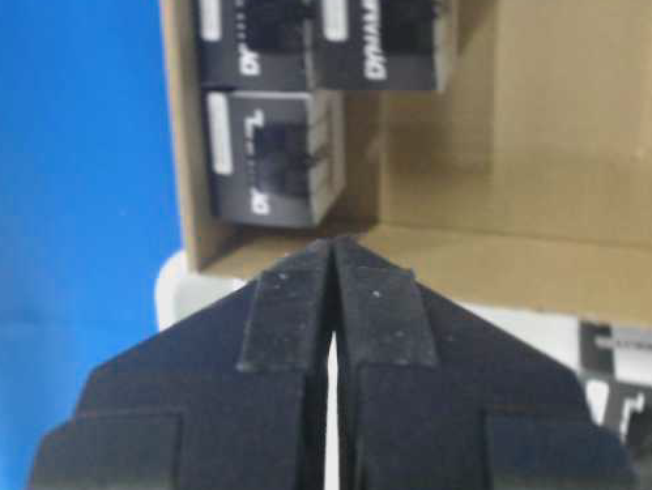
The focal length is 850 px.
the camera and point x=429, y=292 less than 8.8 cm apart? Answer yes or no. No
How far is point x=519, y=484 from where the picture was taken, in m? 0.078 m
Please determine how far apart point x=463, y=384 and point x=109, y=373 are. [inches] 1.5 in
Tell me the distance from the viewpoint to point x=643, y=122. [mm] 369 mm
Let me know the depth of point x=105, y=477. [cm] 7.8 cm
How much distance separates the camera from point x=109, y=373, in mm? 89 mm
